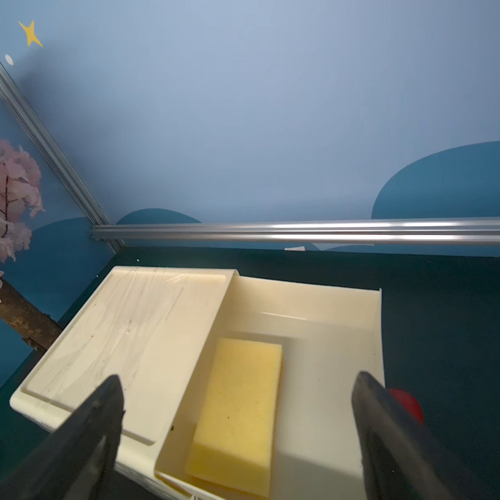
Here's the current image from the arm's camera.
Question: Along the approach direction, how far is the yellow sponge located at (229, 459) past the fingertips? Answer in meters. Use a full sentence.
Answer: The approach-axis offset between the TCP and the yellow sponge located at (229, 459) is 0.074m.

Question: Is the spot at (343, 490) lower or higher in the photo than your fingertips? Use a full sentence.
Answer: The spot at (343, 490) is lower in the photo.

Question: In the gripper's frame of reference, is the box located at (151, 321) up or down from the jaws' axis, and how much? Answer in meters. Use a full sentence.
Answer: In the end effector's frame, the vertical correction needed to align with the box located at (151, 321) is 0.134m down.

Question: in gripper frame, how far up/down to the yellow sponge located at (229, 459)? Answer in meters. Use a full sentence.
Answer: In the gripper's frame, the vertical correction needed to align with the yellow sponge located at (229, 459) is 0.183m down.

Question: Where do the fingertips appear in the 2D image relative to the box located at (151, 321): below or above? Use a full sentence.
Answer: The fingertips appear below the box located at (151, 321) in the 2D image.

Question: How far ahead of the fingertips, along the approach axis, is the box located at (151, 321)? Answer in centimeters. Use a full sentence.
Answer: Depth-wise, along the approach, the box located at (151, 321) lies in front of the fingers by 17.9cm.

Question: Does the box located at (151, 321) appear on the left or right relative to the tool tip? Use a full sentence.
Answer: Relative to my fingers, the box located at (151, 321) is on my left.

